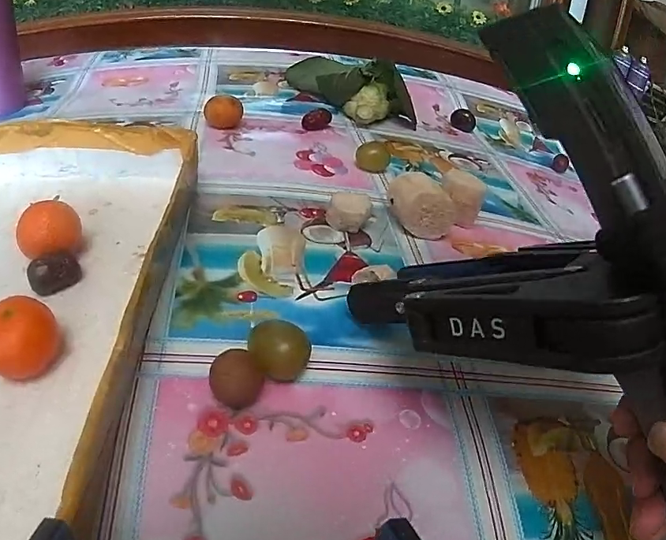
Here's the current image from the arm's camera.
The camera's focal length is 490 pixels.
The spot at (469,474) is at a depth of 6.9 inches.
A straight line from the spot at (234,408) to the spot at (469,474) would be 3.8 inches long.
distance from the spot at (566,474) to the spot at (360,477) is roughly 3.9 inches
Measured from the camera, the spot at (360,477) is 6.5 inches away.
